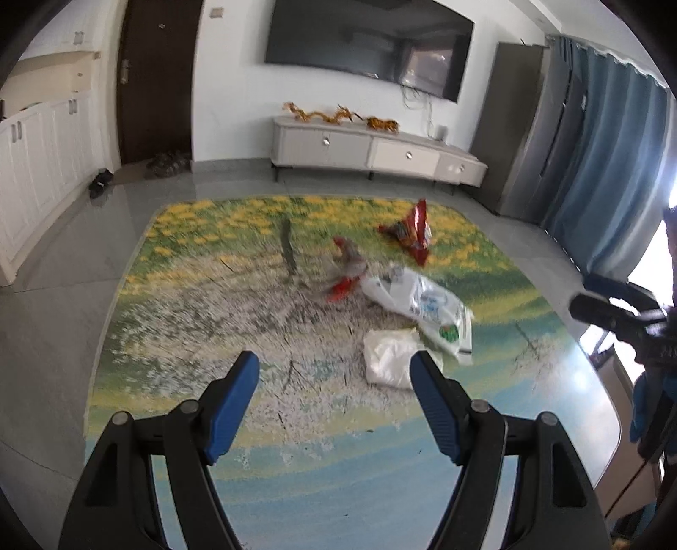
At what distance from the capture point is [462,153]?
1.863 m

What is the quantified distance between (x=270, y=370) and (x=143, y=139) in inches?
105.71

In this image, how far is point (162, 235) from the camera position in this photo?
0.976 feet

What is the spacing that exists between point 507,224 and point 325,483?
2386 mm

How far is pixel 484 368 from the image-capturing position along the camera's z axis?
22.0 cm

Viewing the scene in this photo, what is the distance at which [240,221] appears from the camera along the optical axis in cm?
34.4

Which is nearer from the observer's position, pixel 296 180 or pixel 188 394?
pixel 188 394

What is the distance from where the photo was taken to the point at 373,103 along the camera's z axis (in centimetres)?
158.9

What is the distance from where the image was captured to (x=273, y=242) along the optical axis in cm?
31.8

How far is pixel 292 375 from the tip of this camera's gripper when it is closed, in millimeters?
80

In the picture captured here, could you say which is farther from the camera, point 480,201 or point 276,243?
point 480,201

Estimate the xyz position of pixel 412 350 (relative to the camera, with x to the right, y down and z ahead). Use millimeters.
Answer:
(68, 57, 215)

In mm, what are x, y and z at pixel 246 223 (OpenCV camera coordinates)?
(-124, -87, 343)

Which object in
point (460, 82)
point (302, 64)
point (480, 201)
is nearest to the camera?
point (302, 64)

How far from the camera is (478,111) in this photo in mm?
1756

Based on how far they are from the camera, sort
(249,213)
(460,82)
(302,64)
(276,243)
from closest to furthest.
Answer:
(276,243)
(249,213)
(302,64)
(460,82)

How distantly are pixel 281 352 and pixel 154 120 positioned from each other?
2601 mm

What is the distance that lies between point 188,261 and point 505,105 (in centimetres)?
255.9

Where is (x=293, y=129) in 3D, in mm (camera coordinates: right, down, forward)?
(-251, -941, 1351)

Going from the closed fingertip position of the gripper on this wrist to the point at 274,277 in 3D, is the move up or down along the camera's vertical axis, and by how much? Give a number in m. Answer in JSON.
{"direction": "up", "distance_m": 0.044}

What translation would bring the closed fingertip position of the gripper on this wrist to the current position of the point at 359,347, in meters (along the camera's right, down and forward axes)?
(0.022, 0.019, 0.093)

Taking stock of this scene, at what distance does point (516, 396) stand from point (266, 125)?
1.932 meters

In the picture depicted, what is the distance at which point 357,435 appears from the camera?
165 millimetres

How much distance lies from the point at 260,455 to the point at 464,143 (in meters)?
2.699

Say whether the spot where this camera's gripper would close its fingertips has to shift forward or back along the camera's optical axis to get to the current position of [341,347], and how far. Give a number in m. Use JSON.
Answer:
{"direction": "forward", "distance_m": 0.090}

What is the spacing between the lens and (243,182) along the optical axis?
5.012 feet

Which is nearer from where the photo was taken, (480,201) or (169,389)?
(169,389)
